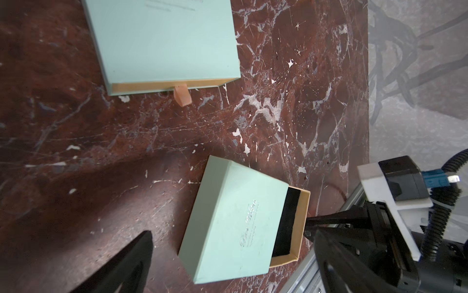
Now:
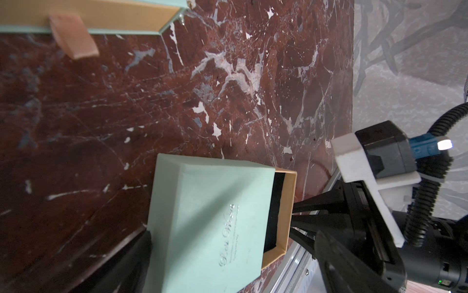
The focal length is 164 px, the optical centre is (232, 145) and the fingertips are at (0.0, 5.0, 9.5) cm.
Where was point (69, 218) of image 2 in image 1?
[160, 196]
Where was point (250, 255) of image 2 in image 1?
[262, 248]
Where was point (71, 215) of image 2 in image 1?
[162, 195]
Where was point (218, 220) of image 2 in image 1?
[243, 207]
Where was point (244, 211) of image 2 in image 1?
[262, 209]
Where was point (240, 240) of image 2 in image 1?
[256, 232]
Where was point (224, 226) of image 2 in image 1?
[247, 214]
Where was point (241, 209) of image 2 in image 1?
[260, 206]
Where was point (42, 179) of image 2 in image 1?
[152, 170]
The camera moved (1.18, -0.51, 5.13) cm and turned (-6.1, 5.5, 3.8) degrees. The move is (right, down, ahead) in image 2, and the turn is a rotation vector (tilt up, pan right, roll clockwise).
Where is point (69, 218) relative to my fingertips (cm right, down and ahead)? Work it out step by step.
Match in image 1: (160, 196)
Lens distortion: small
With the camera's turn undone = (160, 196) rotated by (6.1, -5.5, -3.8) degrees = (146, 185)
Parallax in x = 146 − 69 = 77 px
Pixels from centre = 146 − 232 = -86 px
Depth = (focal length × move right − pixels from centre × move ahead) / parallax = (164 × 1.18 − (-86) × 5.13) / 77 = (193.52 − (-441.18)) / 77 = 634.7 / 77 = 8.2 cm
Right of the camera ≈ -8.2 cm
Down from the camera ≈ 3.4 cm
From the fingertips = (right, down, depth) − fingertips = (-8.2, 3.4, 8.2) − (0.0, 5.0, 9.5) = (-8.2, -1.6, -1.3) cm
Between the fingers? no
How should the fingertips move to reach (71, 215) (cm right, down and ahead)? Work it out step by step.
Match in image 1: (162, 195)
Lens distortion: small
With the camera's turn undone = (162, 195) rotated by (6.1, -5.5, -3.8) degrees = (148, 183)
Parallax in x = 148 − 71 = 77 px
Pixels from centre = 148 − 232 = -84 px
Depth = (focal length × move right − pixels from centre × move ahead) / parallax = (164 × 1.18 − (-84) × 5.13) / 77 = (193.52 − (-430.92)) / 77 = 624.44 / 77 = 8.1 cm
Right of the camera ≈ -8.0 cm
Down from the camera ≈ 3.2 cm
From the fingertips = (right, down, depth) − fingertips = (-8.0, 3.2, 8.1) − (0.0, 5.0, 9.5) = (-8.0, -1.8, -1.4) cm
Between the fingers? no
